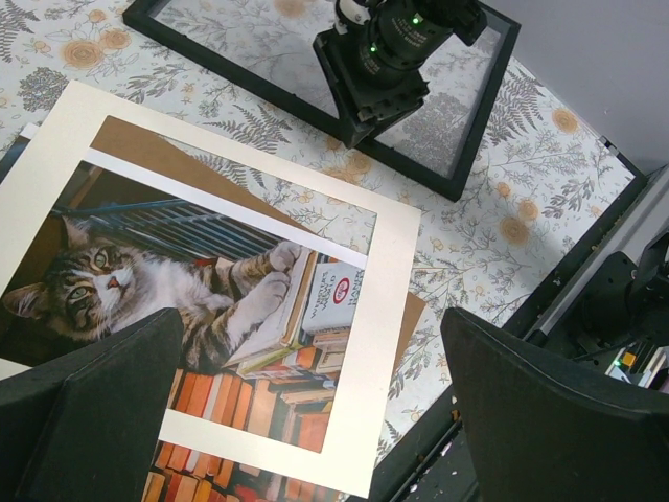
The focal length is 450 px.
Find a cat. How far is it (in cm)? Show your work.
Pixel: (111, 281)
Opposite edges: (29, 284), (273, 310)
Span in pixels = sqrt((273 - 29)**2 + (310 - 284)**2) = 245 px
Physical span ~ 21.6 cm
Depth = focal length * physical span / span in pixels = 450 * 21.6 / 245 = 39.7 cm
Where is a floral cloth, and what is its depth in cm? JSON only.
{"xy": [30, 44], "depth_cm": 47.5}
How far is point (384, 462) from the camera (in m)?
0.411
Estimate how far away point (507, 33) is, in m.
0.663
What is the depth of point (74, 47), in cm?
48.6
